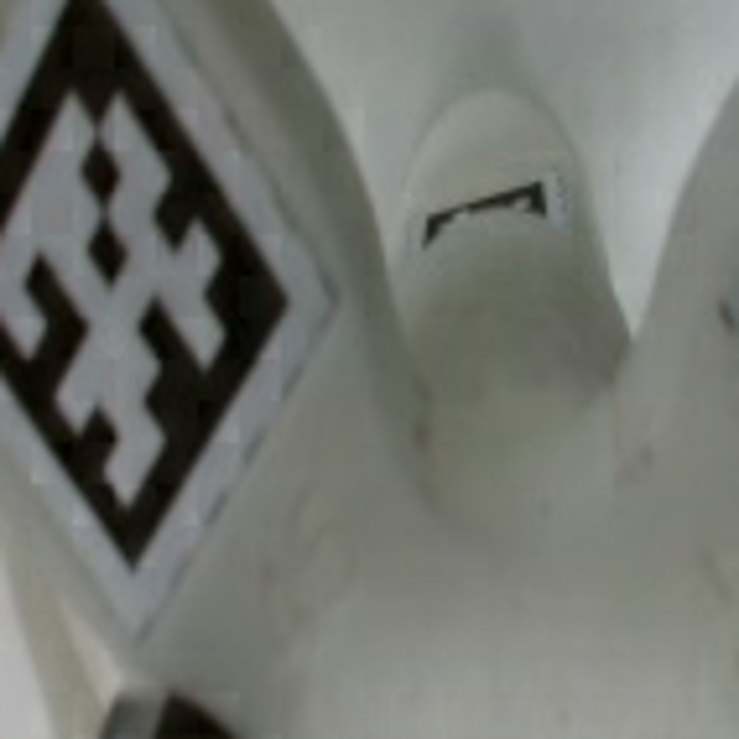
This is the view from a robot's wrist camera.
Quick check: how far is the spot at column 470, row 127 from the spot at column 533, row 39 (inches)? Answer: around 0.7 in
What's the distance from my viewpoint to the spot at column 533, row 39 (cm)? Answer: around 16.0 cm
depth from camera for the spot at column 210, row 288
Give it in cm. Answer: around 6.3 cm
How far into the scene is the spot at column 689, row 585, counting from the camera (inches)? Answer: around 2.5 in
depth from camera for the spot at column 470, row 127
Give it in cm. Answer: around 15.4 cm
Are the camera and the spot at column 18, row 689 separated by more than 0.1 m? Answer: yes
